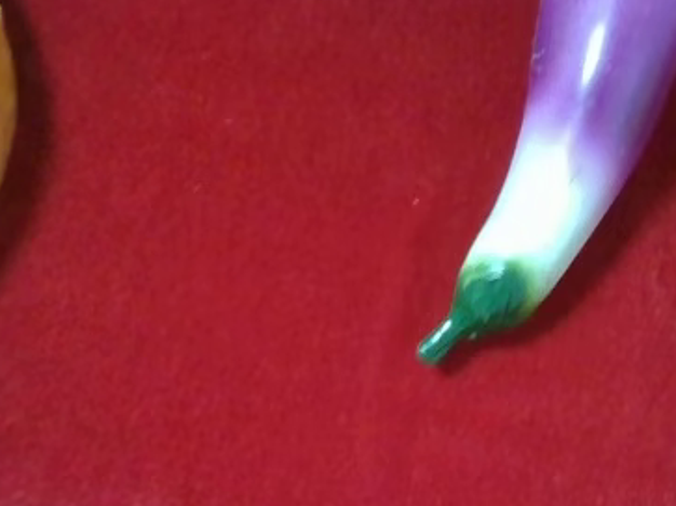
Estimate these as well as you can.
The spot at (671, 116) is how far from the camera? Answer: ~393 mm
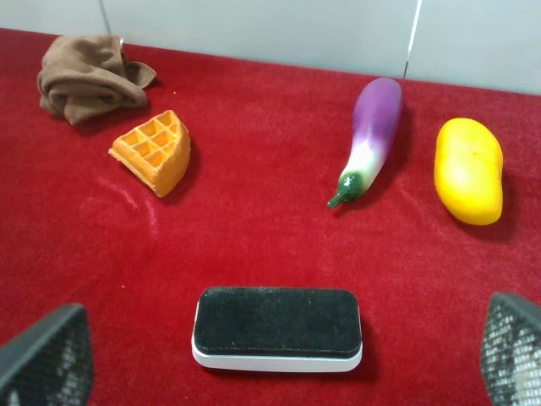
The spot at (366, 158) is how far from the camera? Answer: ~509 mm
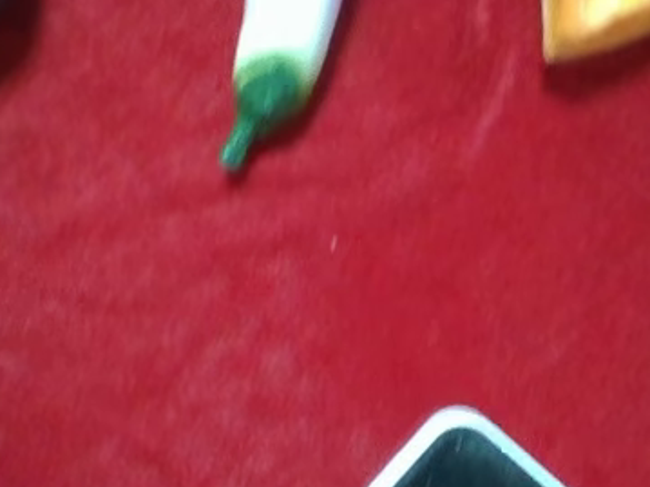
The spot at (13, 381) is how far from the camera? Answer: ~397 mm
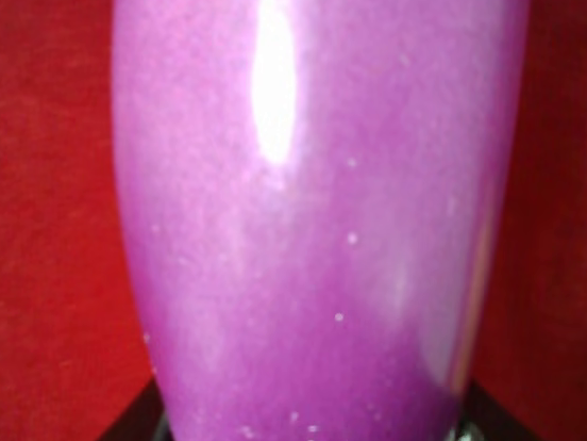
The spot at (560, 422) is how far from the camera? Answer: ~218 mm
